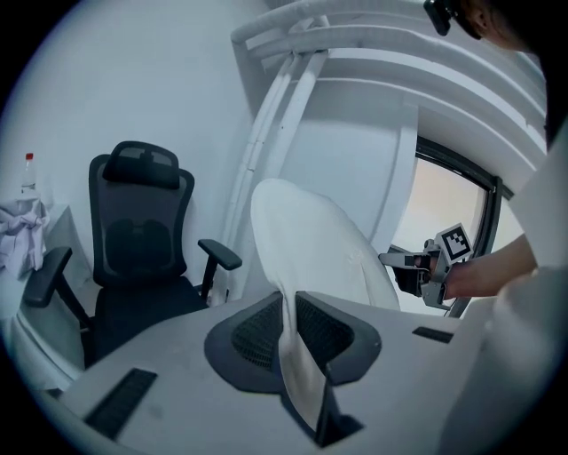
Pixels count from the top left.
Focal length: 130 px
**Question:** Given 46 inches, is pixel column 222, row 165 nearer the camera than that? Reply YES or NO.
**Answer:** YES

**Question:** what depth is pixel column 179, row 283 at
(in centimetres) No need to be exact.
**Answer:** I'd estimate 53 centimetres.

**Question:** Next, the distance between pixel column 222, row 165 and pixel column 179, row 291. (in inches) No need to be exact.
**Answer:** Roughly 31 inches in a straight line.

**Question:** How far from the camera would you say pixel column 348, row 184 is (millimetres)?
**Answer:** Pixel column 348, row 184 sits about 636 millimetres away.

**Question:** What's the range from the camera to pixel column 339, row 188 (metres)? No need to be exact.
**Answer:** 0.66 metres, roughly.

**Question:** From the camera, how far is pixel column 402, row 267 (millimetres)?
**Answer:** It's roughly 204 millimetres from the lens.

